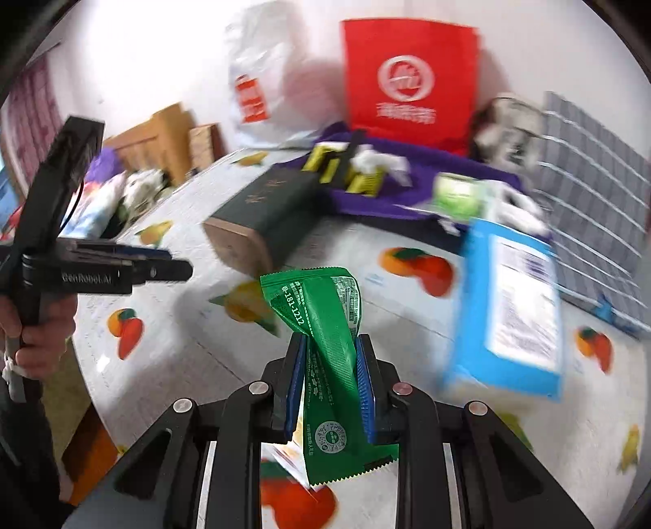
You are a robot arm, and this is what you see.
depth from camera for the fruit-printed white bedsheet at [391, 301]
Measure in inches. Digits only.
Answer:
8.8
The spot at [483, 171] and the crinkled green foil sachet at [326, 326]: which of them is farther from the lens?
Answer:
spot at [483, 171]
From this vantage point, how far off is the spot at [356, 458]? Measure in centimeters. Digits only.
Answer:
8.7
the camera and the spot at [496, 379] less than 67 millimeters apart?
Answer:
No
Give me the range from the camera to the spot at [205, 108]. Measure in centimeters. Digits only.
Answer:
66.1
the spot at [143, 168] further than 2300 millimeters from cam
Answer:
No
